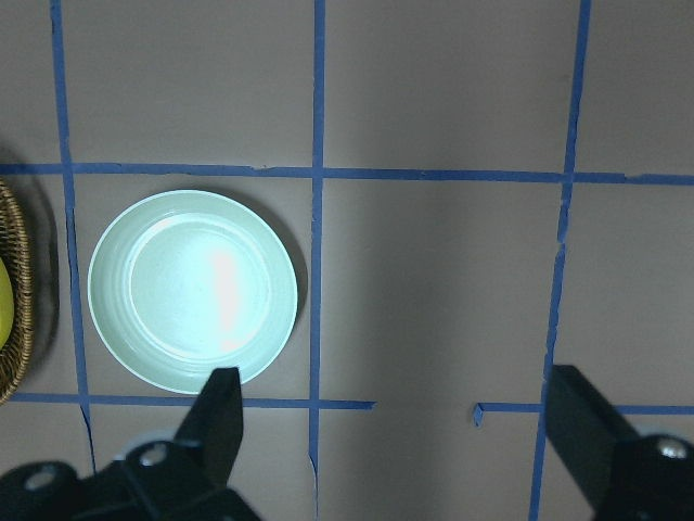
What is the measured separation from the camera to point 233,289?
19.66 inches

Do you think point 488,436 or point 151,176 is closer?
point 151,176

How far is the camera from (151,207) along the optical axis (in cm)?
47.7

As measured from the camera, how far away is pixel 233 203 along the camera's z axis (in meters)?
0.470

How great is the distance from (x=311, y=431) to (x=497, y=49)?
0.417m

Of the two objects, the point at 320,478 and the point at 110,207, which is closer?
the point at 110,207

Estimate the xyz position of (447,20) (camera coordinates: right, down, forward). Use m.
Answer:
(0.082, -0.215, 0.457)

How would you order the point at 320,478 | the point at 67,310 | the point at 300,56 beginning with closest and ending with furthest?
1. the point at 300,56
2. the point at 67,310
3. the point at 320,478

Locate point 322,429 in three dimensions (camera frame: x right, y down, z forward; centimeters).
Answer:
(-3.5, 17.9, 53.1)

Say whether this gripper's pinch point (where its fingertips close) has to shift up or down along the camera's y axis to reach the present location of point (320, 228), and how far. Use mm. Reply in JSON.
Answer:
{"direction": "up", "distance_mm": 68}

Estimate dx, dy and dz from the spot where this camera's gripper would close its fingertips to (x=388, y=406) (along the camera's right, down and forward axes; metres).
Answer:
(0.023, 0.115, 0.367)

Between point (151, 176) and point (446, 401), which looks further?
point (446, 401)

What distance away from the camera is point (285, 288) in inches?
19.40

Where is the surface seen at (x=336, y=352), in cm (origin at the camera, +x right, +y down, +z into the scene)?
(-1.9, 9.5, 51.5)

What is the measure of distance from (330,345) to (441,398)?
0.422 ft

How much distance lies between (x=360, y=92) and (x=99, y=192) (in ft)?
0.874

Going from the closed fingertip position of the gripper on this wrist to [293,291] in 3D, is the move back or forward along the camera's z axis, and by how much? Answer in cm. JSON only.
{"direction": "forward", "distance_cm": 33.1}

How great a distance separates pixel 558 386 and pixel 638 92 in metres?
0.435

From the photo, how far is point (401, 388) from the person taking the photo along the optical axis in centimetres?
52.2

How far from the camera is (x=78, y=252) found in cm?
49.6

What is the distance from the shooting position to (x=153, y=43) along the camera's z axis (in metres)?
0.461

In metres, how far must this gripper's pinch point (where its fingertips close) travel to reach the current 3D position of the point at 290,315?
0.344

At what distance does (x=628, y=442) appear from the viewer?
0.355 ft

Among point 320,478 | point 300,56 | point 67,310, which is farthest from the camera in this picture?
point 320,478

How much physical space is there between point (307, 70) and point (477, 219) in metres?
0.213

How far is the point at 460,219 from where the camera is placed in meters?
0.490

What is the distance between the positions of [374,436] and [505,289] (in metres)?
0.205
